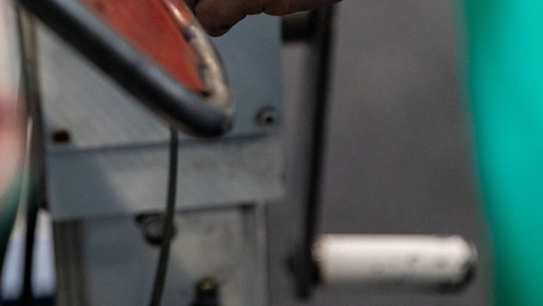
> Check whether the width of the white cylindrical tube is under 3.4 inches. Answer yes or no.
Yes
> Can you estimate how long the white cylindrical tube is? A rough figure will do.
About 5 inches
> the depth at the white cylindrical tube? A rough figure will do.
About 42 inches
